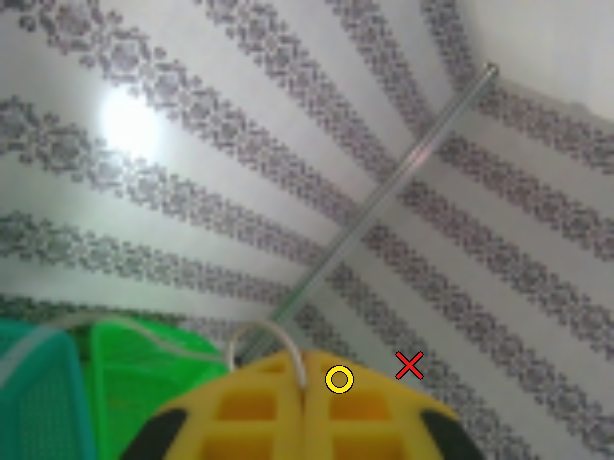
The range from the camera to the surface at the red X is 80.4 cm.
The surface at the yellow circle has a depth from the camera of 7.6 cm.
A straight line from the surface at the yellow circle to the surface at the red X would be 80.3 cm long.
